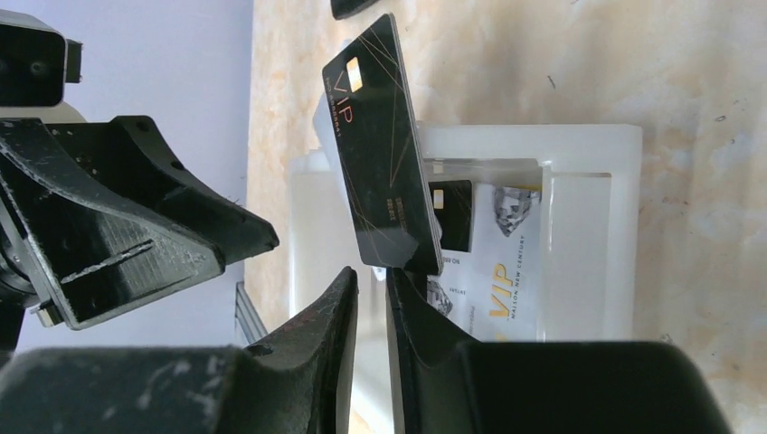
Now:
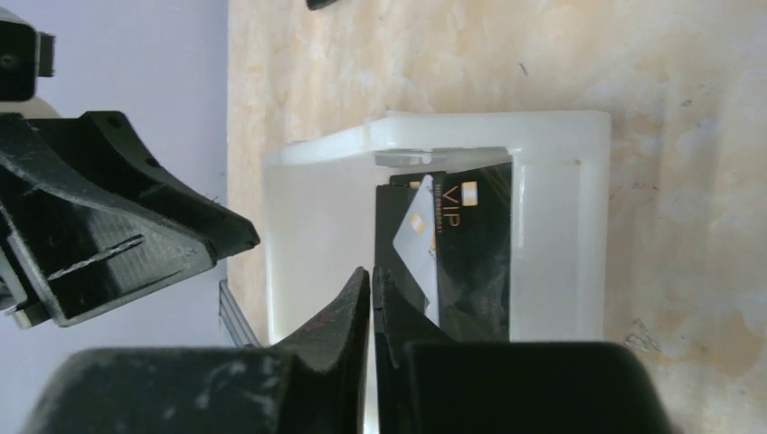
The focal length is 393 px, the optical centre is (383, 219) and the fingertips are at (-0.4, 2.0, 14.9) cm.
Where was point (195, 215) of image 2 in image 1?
[216, 217]
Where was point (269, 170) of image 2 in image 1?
[296, 175]
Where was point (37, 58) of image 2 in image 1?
[65, 64]
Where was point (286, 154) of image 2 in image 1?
[312, 159]
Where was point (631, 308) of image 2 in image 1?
[659, 323]
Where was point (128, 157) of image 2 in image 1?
[155, 160]
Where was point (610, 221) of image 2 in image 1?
[640, 234]
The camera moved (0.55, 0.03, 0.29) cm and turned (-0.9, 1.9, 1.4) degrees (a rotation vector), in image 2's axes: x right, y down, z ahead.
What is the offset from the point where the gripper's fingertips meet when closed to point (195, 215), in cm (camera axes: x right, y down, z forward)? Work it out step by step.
Same point in image 1: (216, 217)
Lens distortion: small
With the camera's turn undone = (216, 217) rotated by (0.9, -1.9, -1.4) degrees = (200, 215)
Shift in x = 200 - 195 = 5 px, too small to triangulate
Depth: about 19.5 cm
Right of the camera = (x - centre x) * depth / focal length = (195 - 383) * 19.5 / 393 = -9.3 cm
Down from the camera = (y - centre y) * depth / focal length = (215 - 219) * 19.5 / 393 = -0.2 cm
From the fingertips = (right, down, depth) - fingertips = (-9.3, -0.2, 19.5) - (-0.4, 2.0, 14.9) = (-8.9, -2.2, 4.6) cm
Is that point where the fingertips would close? no
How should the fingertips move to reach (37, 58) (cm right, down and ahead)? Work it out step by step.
Same point in image 1: (65, 64)
Lens distortion: too large to triangulate
Depth: about 20.5 cm
Right of the camera: about -18.4 cm
Down from the camera: about -8.5 cm
From the fingertips = (right, down, depth) - fingertips = (-18.4, -8.5, 20.5) - (-0.4, 2.0, 14.9) = (-18.0, -10.5, 5.6) cm
Is that point where the fingertips would close? no
